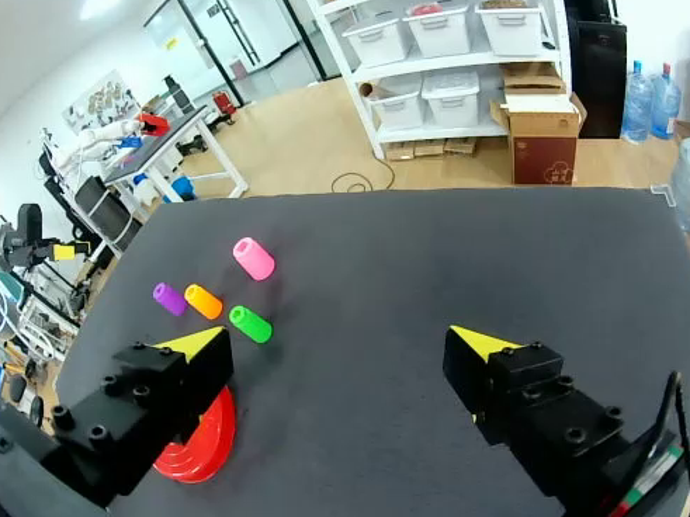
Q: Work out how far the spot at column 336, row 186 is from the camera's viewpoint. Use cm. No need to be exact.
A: 178 cm.
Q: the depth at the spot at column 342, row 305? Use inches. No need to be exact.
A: 14 in.
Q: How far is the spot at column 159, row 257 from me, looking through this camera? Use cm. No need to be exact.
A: 59 cm.
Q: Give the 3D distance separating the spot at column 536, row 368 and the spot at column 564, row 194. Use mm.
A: 342 mm.
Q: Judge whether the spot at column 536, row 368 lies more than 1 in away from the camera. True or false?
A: True.
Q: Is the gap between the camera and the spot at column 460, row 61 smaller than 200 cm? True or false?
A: True.
